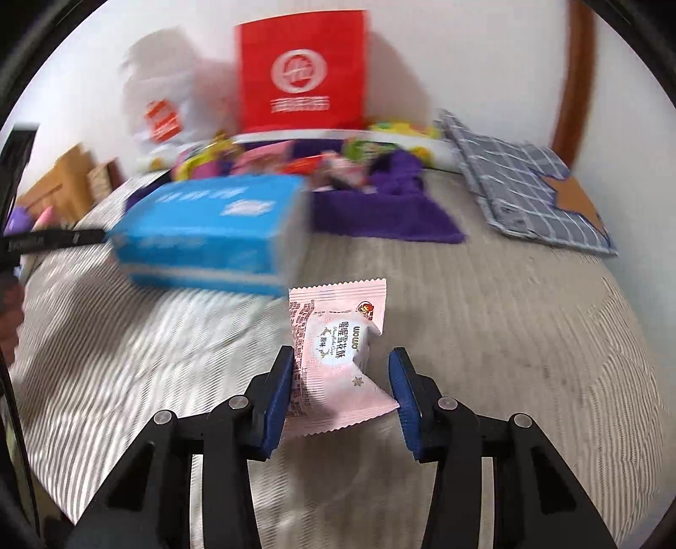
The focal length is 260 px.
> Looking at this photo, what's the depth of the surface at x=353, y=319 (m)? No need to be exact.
It's 0.12 metres away.
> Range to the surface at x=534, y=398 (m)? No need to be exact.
Roughly 0.12 metres.
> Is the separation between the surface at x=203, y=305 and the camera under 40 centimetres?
Yes
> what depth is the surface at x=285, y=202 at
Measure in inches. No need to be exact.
It's 6 inches away.
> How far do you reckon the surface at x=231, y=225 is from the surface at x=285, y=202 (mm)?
36 millimetres or so.
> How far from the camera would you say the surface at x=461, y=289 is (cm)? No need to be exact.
Maybe 18 centimetres.
